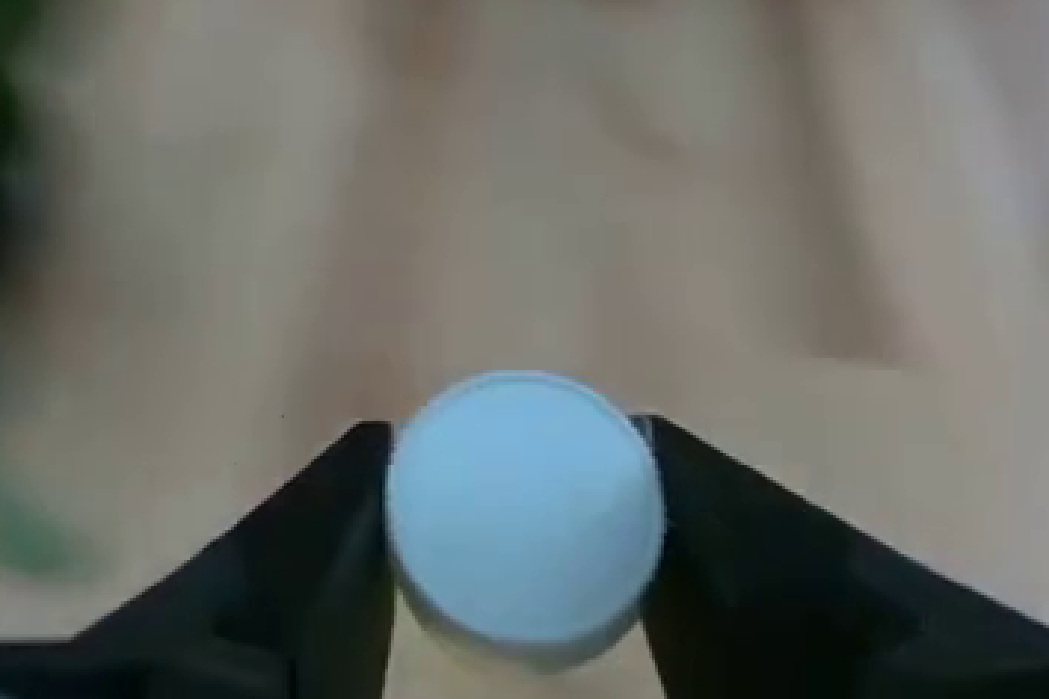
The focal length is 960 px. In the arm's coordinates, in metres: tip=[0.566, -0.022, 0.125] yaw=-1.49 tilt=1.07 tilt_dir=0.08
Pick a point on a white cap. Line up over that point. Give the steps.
White cap: pixel (523, 504)
Spot straight below the gripper: (523, 465)
Error right in the picture ~ -0.002 m
Error up in the picture ~ -0.013 m
Picture right, in the arm's axes = (cos(yaw), sin(yaw)) = (cos(-1.49), sin(-1.49)) = (0.081, -0.997)
Picture up, in the arm's axes = (-sin(yaw), cos(yaw)) = (0.997, 0.081)
Move = error right * picture right + error up * picture up = -0.002 * (0.081, -0.997) + (-0.013) * (0.997, 0.081) = (-0.013, 0.001) m
Target = tip + move = (0.566, -0.022) + (-0.013, 0.001) = (0.553, -0.021) m
Length of the move = sqrt((-0.013)**2 + 0.001**2) = 0.013 m
Lined up before moving (within 0.02 m)? 0.013 < 0.02, so yes
